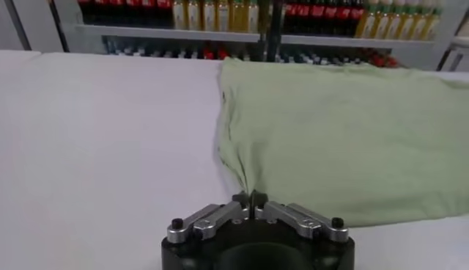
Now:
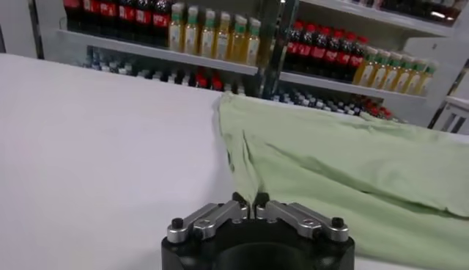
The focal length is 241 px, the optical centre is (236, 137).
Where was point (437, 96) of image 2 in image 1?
[444, 38]
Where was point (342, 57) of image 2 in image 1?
[342, 12]
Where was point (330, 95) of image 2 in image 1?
[336, 53]
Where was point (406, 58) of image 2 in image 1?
[410, 2]
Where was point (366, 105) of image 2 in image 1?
[372, 57]
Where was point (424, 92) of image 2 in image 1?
[431, 36]
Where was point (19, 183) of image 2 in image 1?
[98, 129]
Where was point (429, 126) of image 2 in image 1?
[437, 70]
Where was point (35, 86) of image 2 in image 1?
[84, 72]
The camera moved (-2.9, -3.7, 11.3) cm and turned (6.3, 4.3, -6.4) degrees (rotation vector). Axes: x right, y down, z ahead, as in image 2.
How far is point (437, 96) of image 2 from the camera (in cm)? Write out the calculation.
Match in image 1: (444, 38)
Lens distortion: small
Corrected for the turn = (444, 38) rotated by (-6.3, -4.3, 6.4) degrees = (416, 93)
Shift in x = 416 - 437 = -21 px
Pixels from centre = 416 - 236 = 180 px
Depth = (focal length * move right - pixels from centre * move ahead) / shift = (241 * (-2.9) - 180 * 11.3) / (-21) = (-698.9 - 2034) / (-21) = -2732.9 / (-21) = 130.1 cm
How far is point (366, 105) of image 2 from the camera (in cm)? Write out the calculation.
Match in image 1: (372, 57)
Lens distortion: small
Corrected for the turn = (372, 57) rotated by (-6.3, -4.3, 6.4) degrees = (352, 101)
Shift in x = 352 - 366 = -14 px
Pixels from centre = 352 - 236 = 116 px
Depth = (focal length * move right - pixels from centre * move ahead) / shift = (241 * (-2.9) - 116 * 11.3) / (-14) = (-698.9 - 1310.8) / (-14) = -2009.7 / (-14) = 143.6 cm
